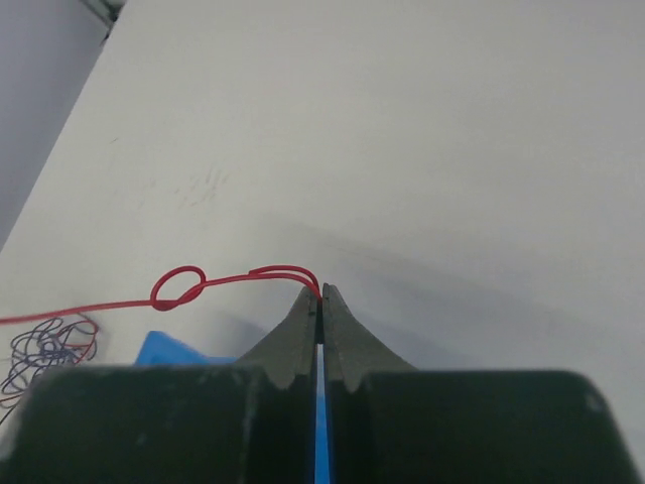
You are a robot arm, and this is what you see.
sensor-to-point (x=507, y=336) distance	0.271 meters
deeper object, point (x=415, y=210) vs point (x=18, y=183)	point (x=18, y=183)
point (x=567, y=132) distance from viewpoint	0.293 meters
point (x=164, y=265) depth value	0.389 meters
